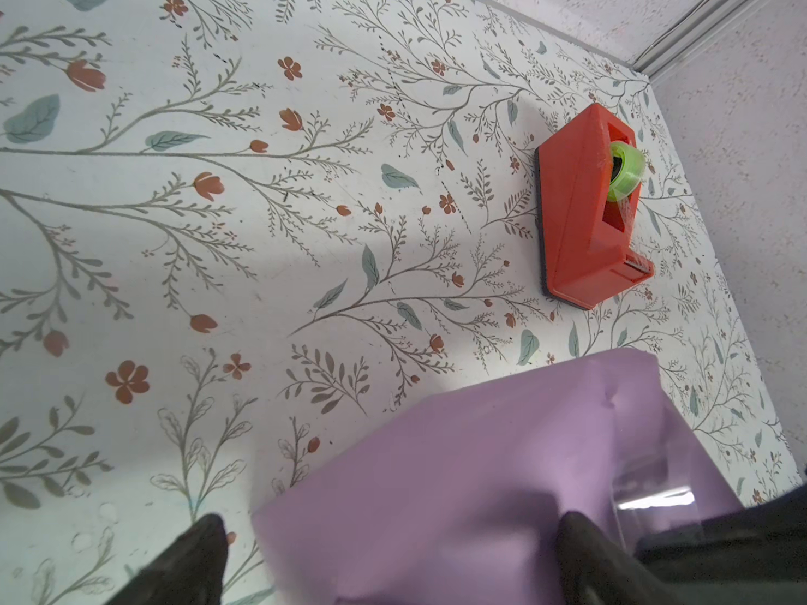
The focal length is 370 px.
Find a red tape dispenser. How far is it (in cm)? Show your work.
Pixel: (587, 169)
Edge pixels: (582, 112), (601, 302)
Apparent span = sqrt((601 - 582)^2 + (302 - 112)^2) = 191 px
Physical span ≈ 15.8 cm
Depth = focal length * physical span / apparent span = 370 * 15.8 / 191 = 30.6 cm
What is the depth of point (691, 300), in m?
0.463
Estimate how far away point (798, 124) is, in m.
0.500
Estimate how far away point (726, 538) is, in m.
0.092
